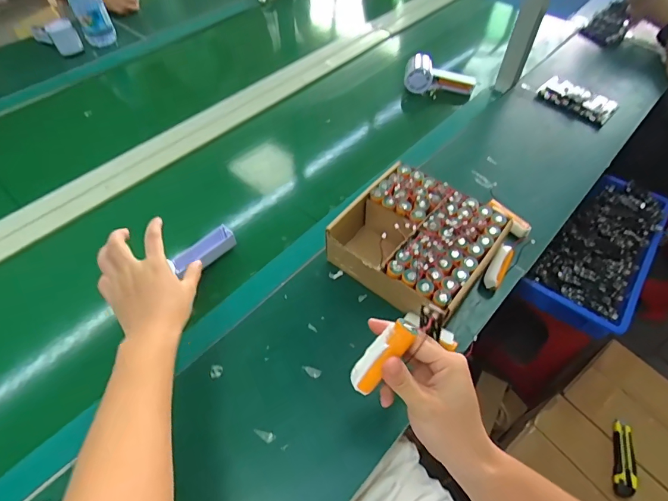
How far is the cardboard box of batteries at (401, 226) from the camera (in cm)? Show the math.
Edge pixels: (360, 194), (482, 277)
Physical span across the line of sight ≈ 21.0 cm
Span in the image = √((482 - 360)² + (277 - 194)²) = 148 px
Focal length ≈ 400 px
Distance = focal length × physical span / span in the image = 400 × 21.0 / 148 = 56.8 cm
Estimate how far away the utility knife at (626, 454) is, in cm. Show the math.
Edge pixels: (624, 423), (624, 498)
Physical span across the line of sight ≈ 15.1 cm
Span in the image = 498 - 423 = 75 px
Distance = focal length × physical span / span in the image = 400 × 15.1 / 75 = 80.5 cm
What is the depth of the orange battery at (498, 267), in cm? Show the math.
Edge pixels: (510, 245), (487, 289)
Physical span across the line of sight ≈ 7.0 cm
Span in the image = √((510 - 487)² + (289 - 245)²) = 50 px
Distance = focal length × physical span / span in the image = 400 × 7.0 / 50 = 56.0 cm
